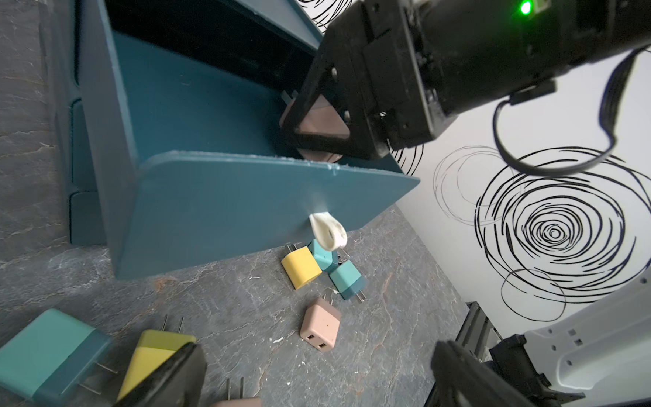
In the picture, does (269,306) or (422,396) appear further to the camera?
(422,396)

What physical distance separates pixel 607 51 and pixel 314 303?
0.300 m

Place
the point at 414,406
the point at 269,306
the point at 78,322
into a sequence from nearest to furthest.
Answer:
the point at 78,322, the point at 269,306, the point at 414,406

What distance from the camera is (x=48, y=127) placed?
255mm

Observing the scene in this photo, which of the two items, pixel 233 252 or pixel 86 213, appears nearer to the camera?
pixel 233 252

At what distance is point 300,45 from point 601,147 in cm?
68.2

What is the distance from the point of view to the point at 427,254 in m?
0.665

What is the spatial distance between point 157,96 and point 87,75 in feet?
0.186

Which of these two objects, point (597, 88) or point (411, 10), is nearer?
point (411, 10)

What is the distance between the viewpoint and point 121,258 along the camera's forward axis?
0.262ft

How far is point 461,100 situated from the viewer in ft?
0.415

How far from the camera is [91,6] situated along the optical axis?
9.2cm

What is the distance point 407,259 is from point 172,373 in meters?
0.561

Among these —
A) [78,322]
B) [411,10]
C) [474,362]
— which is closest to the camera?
[474,362]

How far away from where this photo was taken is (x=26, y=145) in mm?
233

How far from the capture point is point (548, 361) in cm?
32.0

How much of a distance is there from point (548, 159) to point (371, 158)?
65.9 cm

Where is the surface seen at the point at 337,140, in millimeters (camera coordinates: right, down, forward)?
(7, -35, 151)

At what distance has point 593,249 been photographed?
54.4 cm

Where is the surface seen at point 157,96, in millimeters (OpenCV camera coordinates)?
(-108, -64, 158)

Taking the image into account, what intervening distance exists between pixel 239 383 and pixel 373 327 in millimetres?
221

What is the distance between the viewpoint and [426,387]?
0.378m

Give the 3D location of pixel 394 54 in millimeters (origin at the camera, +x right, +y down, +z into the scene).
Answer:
(29, -59, 108)
